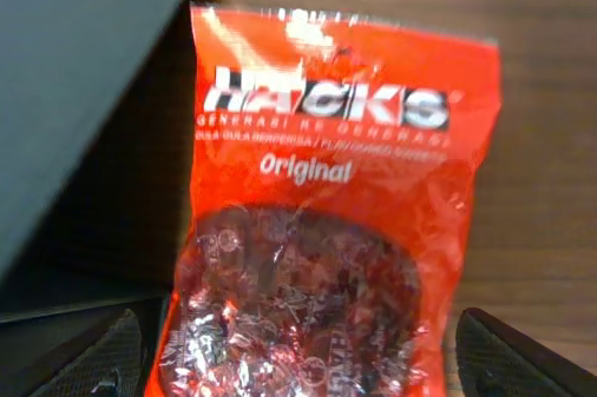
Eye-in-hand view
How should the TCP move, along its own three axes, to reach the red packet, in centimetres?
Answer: Right by 1.0 centimetres, up by 1.7 centimetres, forward by 3.5 centimetres.
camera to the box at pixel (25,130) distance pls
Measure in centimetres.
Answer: 10.9 centimetres.
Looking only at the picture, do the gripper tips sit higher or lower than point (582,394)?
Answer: Higher.
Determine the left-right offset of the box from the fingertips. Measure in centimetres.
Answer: Left by 7.7 centimetres.
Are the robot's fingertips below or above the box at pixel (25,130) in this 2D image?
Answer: Below.
